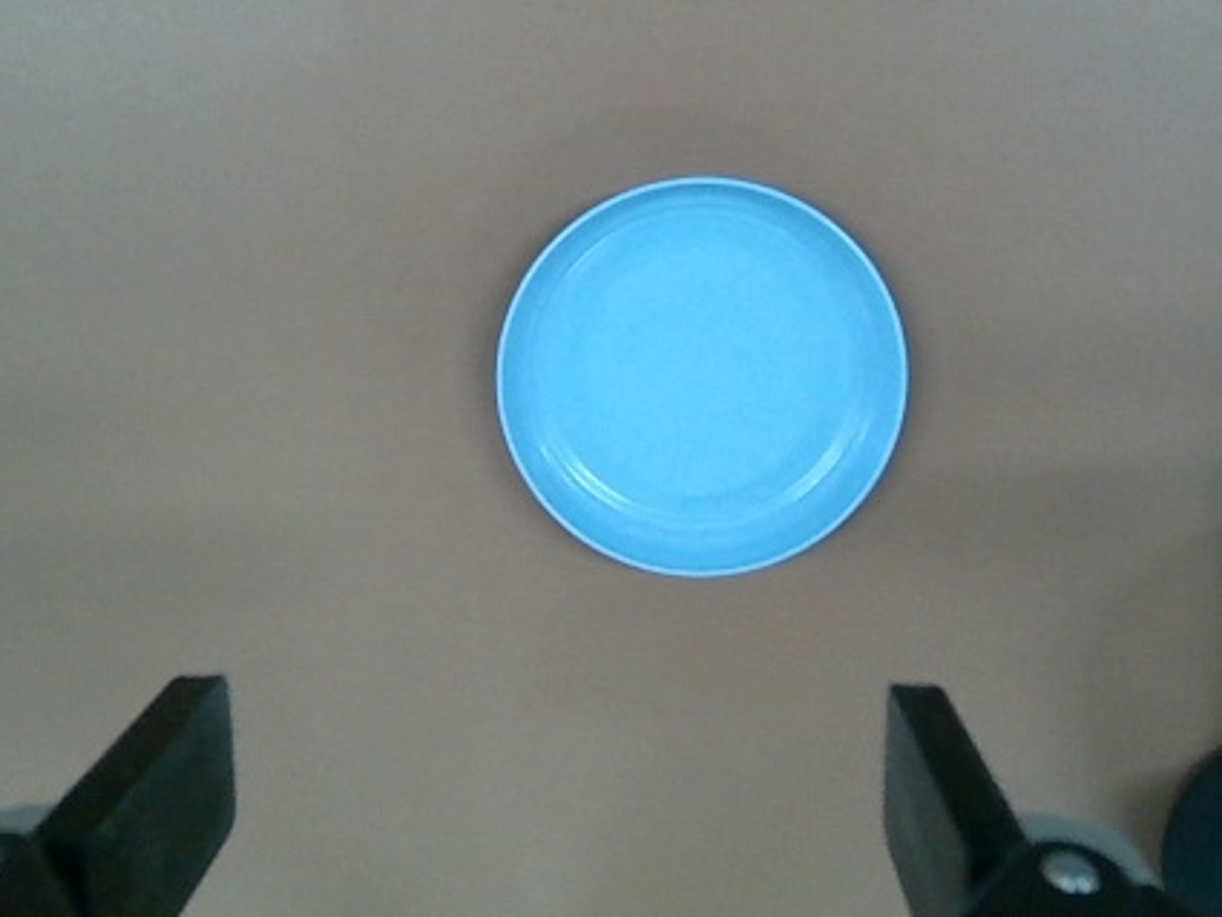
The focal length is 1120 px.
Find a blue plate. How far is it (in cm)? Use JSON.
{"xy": [703, 375], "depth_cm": 55.6}
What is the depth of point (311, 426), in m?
0.570
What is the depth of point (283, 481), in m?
0.575
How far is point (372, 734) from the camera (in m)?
0.599
